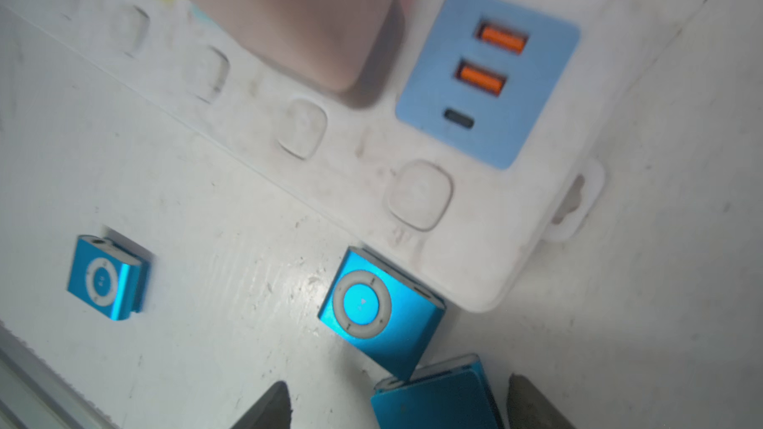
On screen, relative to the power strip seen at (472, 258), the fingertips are lower.
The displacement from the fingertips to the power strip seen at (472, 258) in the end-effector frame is 1.0 in right, 1.9 in up and 0.0 in forward.
